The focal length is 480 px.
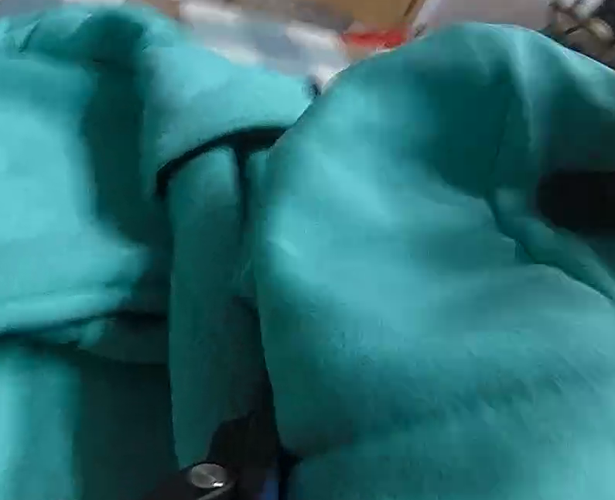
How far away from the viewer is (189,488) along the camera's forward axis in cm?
7.2

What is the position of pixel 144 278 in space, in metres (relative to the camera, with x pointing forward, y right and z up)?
(0.150, -0.054, -0.009)

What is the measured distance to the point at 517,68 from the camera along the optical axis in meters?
0.11

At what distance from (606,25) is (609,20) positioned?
19 millimetres

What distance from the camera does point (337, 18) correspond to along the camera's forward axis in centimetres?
181.8

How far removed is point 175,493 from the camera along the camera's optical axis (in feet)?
0.23

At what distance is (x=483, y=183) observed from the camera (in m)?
0.12

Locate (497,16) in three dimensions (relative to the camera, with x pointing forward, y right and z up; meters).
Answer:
(1.570, 0.733, 0.904)

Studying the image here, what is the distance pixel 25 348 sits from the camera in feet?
0.45

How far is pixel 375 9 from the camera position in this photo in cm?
187.5

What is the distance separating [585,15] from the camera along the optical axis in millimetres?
1015

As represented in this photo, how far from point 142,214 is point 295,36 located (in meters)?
0.30

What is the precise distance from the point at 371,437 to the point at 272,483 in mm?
19

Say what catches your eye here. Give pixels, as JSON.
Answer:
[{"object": "teal garment", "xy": [428, 296]}]
